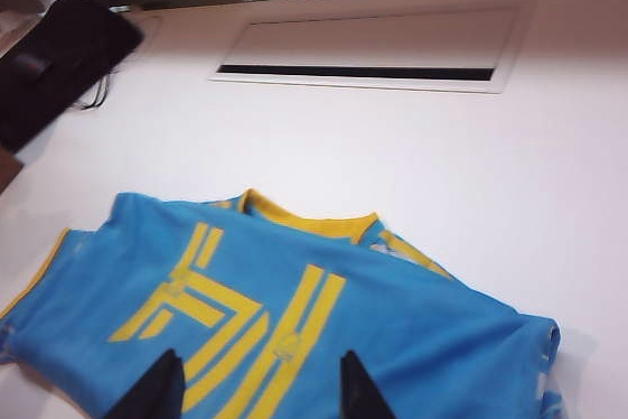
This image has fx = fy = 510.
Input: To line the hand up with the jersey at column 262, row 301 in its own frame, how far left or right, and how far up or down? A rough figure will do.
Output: 4cm to the left, 23cm down
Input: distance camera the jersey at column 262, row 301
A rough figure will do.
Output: 42cm
